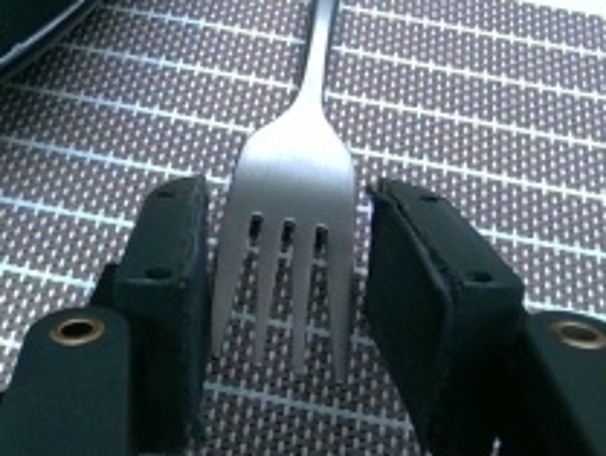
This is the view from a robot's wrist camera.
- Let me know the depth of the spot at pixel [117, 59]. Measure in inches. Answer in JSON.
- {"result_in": 5.1}
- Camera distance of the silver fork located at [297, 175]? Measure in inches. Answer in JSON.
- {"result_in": 4.0}
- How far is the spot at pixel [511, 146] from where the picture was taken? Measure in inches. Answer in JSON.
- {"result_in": 5.2}
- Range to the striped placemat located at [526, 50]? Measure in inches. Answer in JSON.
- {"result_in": 5.7}
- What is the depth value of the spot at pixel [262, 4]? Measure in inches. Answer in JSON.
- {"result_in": 5.5}
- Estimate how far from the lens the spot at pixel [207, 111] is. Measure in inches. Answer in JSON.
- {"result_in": 5.0}
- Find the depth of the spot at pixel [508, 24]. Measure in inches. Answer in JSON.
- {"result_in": 5.8}
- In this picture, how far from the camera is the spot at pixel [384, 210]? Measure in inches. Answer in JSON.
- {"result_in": 3.6}
